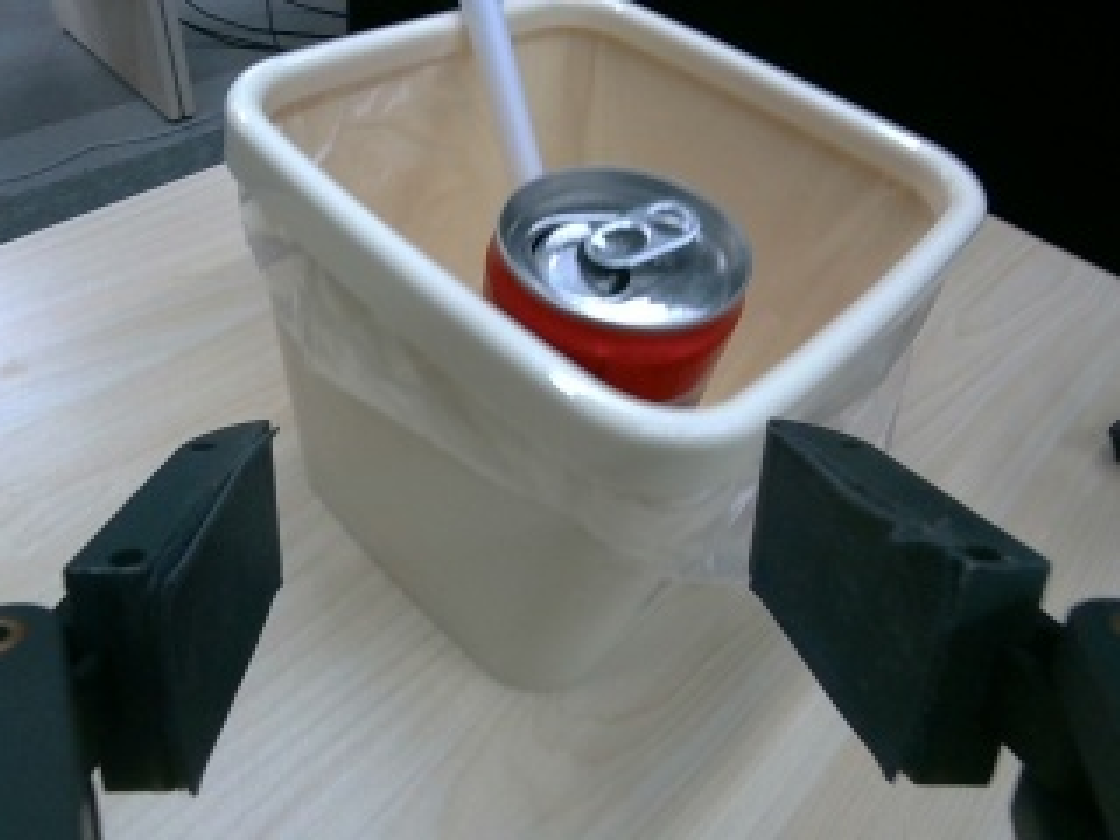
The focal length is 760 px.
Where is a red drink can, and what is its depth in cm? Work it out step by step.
Position in the image: (617, 257)
Edges: (501, 213), (732, 329)
Apparent span = √((732 − 501)² + (329 − 213)²) = 258 px
Physical span ≈ 5.4 cm
Distance = focal length × physical span / apparent span = 760 × 5.4 / 258 = 15.9 cm
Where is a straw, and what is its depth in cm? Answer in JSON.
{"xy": [495, 57], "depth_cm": 22.9}
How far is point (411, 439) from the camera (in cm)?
20.1
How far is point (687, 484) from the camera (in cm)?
14.0
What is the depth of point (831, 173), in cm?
22.9
